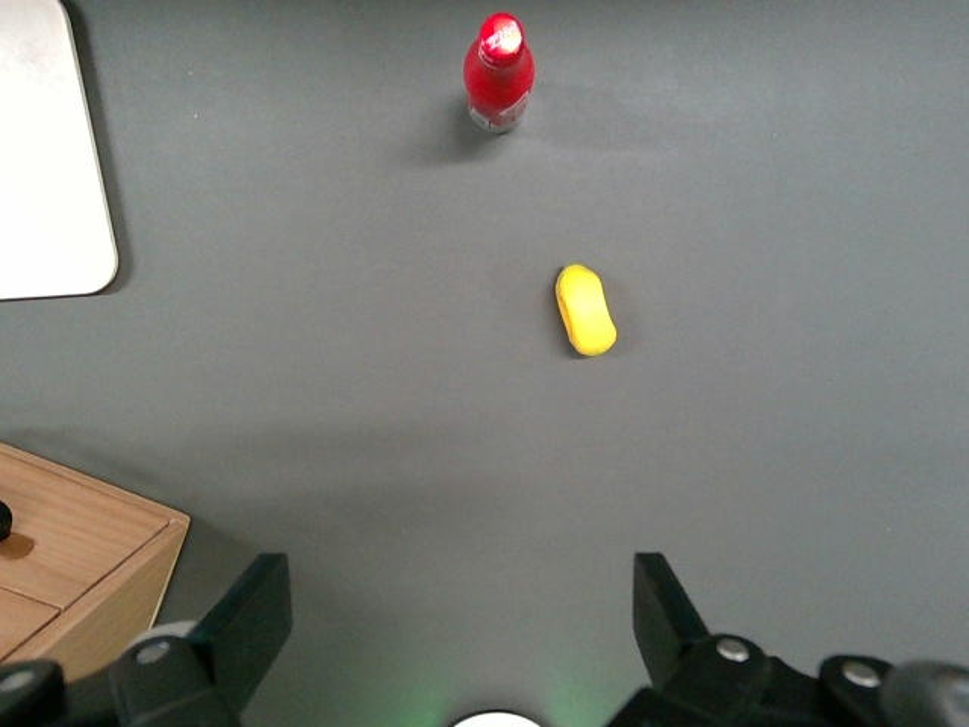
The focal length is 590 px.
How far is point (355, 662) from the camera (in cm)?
63.3
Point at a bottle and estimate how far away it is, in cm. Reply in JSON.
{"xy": [500, 64], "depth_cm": 36.3}
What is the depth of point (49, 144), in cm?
51.9
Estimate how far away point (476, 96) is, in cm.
41.6
